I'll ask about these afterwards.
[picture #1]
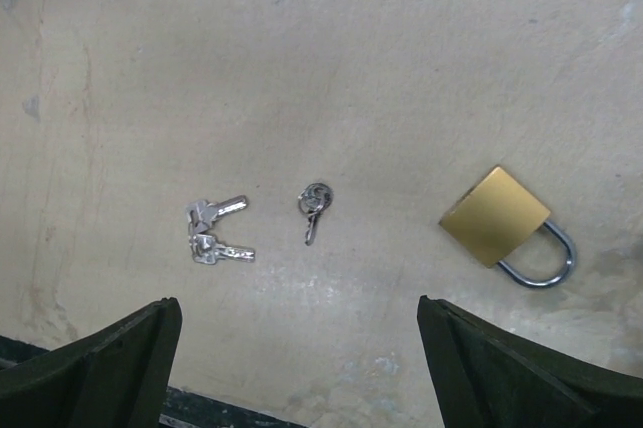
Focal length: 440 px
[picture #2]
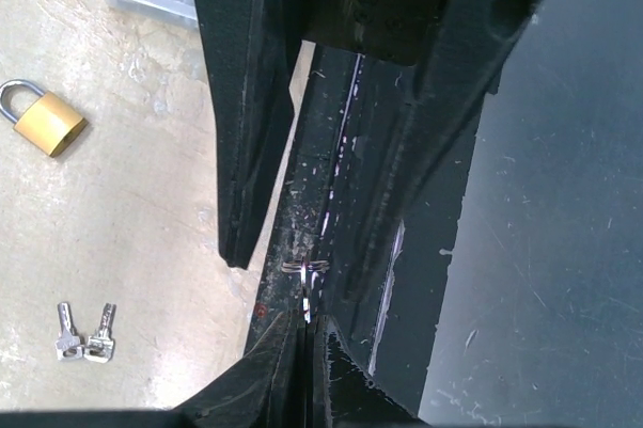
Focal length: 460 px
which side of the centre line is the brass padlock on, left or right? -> Left
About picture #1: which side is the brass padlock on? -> Right
